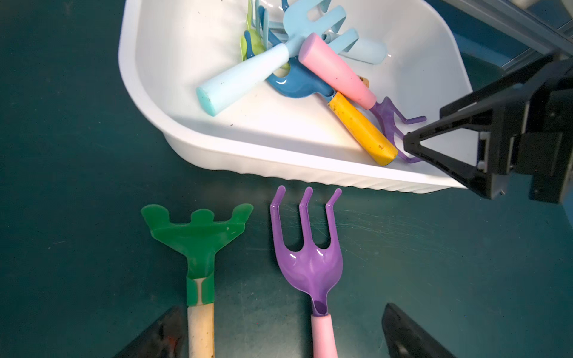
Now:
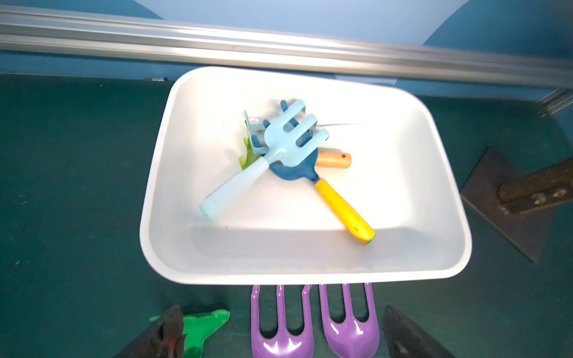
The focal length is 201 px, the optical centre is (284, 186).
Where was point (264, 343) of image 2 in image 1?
[291, 255]
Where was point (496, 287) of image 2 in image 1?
[478, 209]
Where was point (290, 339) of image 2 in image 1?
[319, 252]
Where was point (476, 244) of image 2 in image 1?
hidden
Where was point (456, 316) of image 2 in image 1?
[454, 232]
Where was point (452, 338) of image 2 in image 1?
[452, 251]
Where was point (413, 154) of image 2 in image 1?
[426, 77]
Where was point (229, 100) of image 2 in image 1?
out of view
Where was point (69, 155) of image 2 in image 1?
out of view
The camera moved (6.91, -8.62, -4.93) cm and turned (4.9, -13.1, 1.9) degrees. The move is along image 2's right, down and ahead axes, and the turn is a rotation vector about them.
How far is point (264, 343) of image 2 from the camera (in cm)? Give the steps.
Same point in image 1: (291, 255)
Lens distortion: small, but non-square pixels can throw off triangulation
Depth by eye ≈ 21.8 cm
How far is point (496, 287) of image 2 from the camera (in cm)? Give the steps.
Same point in image 1: (478, 209)
Lens distortion: small, but non-square pixels can throw off triangulation
Depth by eye ≈ 28.1 cm
